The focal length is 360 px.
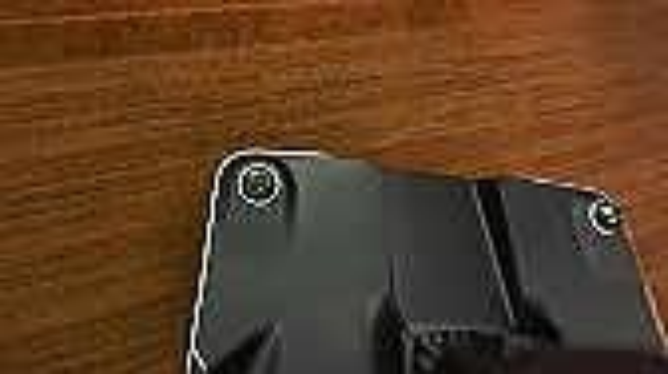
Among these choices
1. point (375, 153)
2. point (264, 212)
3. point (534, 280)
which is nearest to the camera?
point (264, 212)

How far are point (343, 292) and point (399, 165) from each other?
455mm

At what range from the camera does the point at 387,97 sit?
86.9cm

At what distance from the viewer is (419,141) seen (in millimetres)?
858

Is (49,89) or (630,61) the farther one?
(630,61)

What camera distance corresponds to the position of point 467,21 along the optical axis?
101.4 cm

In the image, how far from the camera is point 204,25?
796 millimetres

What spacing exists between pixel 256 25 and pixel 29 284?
0.666m

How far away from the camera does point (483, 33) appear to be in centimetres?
101.8

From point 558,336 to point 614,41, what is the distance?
1161 millimetres

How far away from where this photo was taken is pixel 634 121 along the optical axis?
109.3cm

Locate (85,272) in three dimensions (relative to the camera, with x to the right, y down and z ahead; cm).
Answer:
(-42.7, 14.7, 62.1)

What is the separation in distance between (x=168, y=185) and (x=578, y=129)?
106.8cm

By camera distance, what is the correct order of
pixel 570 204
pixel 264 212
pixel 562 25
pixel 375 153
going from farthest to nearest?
1. pixel 562 25
2. pixel 375 153
3. pixel 570 204
4. pixel 264 212

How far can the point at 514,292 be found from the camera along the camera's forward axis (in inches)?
19.43

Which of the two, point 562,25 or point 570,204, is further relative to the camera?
point 562,25

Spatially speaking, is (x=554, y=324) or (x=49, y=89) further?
(x=49, y=89)

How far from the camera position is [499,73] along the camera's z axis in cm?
99.5

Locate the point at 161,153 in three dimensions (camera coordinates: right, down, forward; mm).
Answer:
(-334, -66, 698)

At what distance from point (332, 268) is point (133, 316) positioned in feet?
1.345

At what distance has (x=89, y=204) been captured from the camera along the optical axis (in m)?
0.649

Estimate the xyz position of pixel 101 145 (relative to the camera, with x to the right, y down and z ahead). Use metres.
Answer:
(-0.437, -0.079, 0.679)

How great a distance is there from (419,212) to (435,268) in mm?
83
